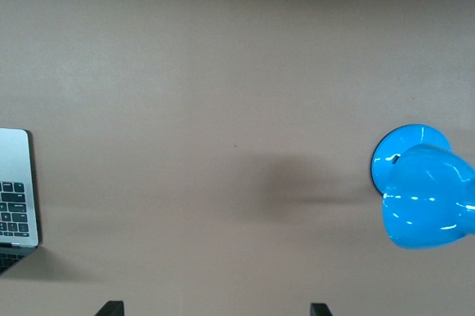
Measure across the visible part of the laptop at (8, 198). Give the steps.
True span: about 23.3 cm
Edges: (8, 128), (8, 269)
Span in pixels = 269 - 128 = 141 px
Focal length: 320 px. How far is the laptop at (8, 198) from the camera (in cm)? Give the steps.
Depth = focal length * true span / span in pixels = 320 * 23.3 / 141 = 52.9 cm
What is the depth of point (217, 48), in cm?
50.8
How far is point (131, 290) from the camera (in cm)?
60.7
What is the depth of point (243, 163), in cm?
55.3
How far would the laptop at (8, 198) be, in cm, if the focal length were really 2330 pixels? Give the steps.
Depth = focal length * true span / span in pixels = 2330 * 23.3 / 141 = 385.0 cm
